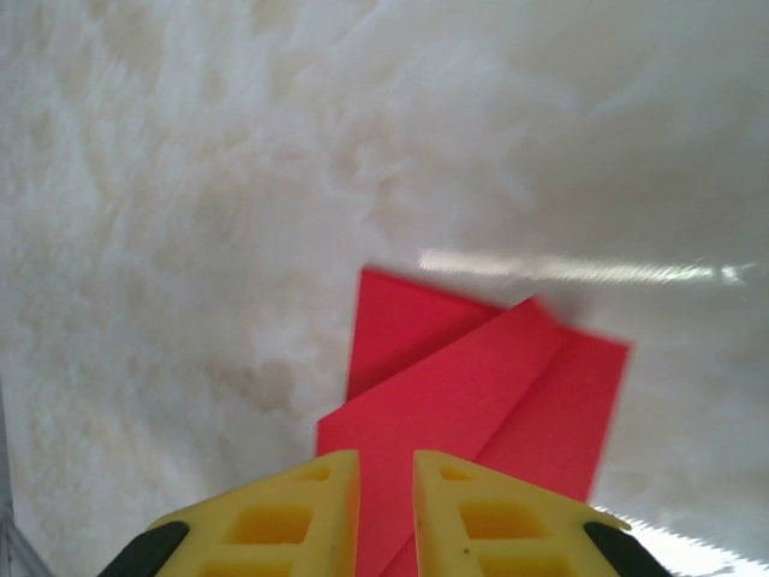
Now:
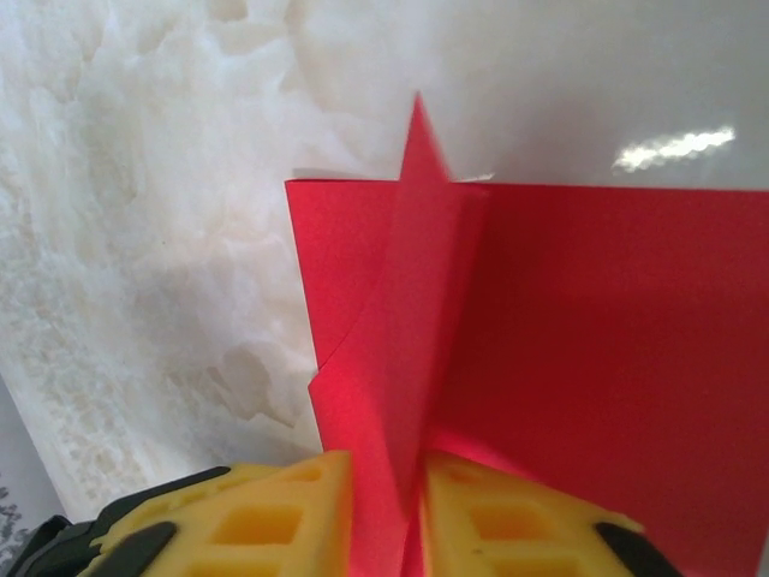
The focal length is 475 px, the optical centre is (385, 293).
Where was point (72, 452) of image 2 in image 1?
[55, 416]
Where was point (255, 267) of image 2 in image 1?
[311, 310]
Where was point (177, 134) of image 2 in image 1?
[282, 213]
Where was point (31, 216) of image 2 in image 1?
[116, 219]
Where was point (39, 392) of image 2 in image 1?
[40, 356]
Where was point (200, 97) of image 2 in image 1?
[308, 200]
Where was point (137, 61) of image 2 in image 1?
[269, 162]
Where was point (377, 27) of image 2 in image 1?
[431, 211]
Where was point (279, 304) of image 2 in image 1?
[320, 338]
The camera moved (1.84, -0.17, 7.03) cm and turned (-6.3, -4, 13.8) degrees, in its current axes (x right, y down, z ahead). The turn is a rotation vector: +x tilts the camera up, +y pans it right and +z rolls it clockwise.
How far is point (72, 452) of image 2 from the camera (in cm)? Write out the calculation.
In image 1: (55, 416)
Lens distortion: small
With the camera's turn undone = (55, 416) rotated by (6.3, 4, -13.8) degrees = (140, 424)
Shift in x = 140 − 72 = 68 px
Pixels from centre = 140 − 385 = -245 px
Depth = (focal length × move right − pixels from centre × move ahead) / shift = (475 × 1.84 − (-245) × 7.03) / 68 = (874 − (-1722.35)) / 68 = 2596.35 / 68 = 38.2 cm
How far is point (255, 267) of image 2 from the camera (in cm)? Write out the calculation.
In image 1: (311, 310)
Lens distortion: small
With the camera's turn undone = (311, 310) rotated by (6.3, 4, -13.8) degrees = (344, 271)
Shift in x = 344 − 255 = 89 px
Pixels from centre = 344 − 385 = -41 px
Depth = (focal length × move right − pixels from centre × move ahead) / shift = (475 × 1.84 − (-41) × 7.03) / 89 = (874 − (-288.23)) / 89 = 1162.23 / 89 = 13.1 cm
